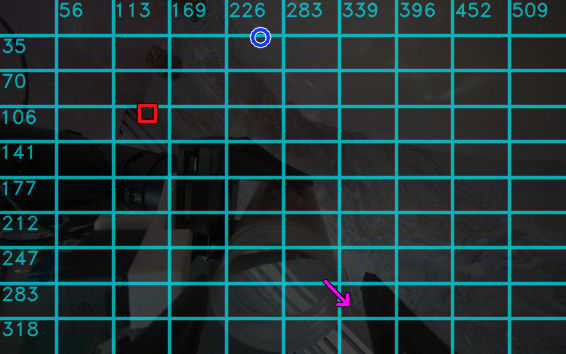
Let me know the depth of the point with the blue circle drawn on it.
approx. 90 mm
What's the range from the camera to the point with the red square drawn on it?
approx. 527 mm
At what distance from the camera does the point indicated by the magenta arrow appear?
approx. 305 mm
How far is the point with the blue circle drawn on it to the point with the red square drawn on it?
approx. 568 mm
